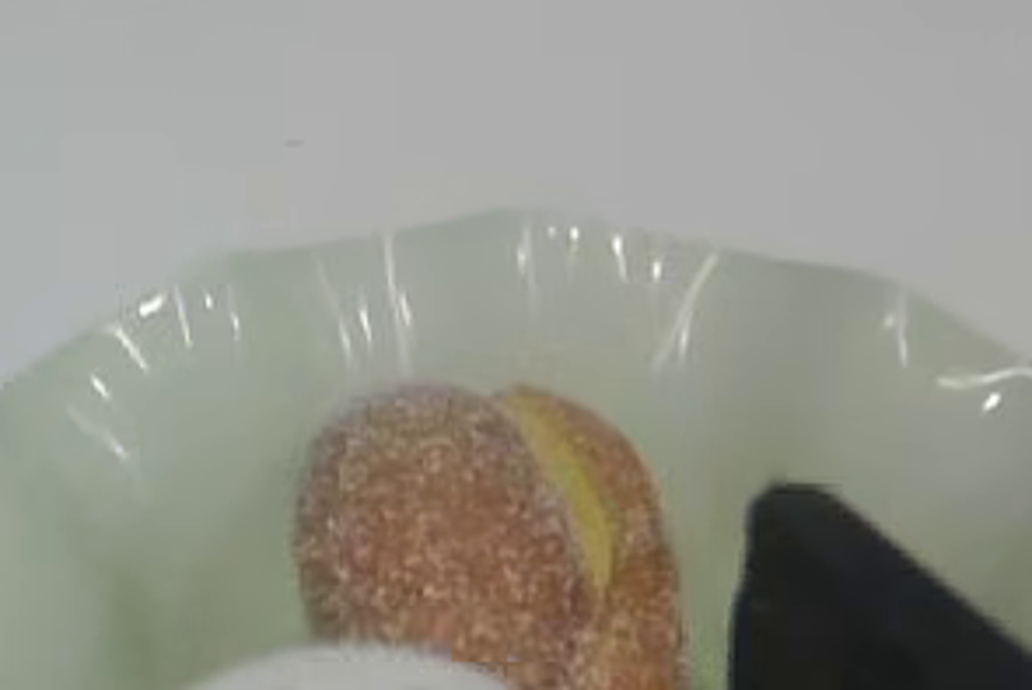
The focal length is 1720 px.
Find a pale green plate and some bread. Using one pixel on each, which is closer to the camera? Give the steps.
Pale green plate: pixel (99, 537), depth ≈ 31.6 cm
Bread: pixel (481, 530), depth ≈ 26.5 cm
Compare the depths: 26.5 < 31.6
Answer: bread
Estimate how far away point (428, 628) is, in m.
0.254
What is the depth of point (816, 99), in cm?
53.0
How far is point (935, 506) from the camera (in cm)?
30.9
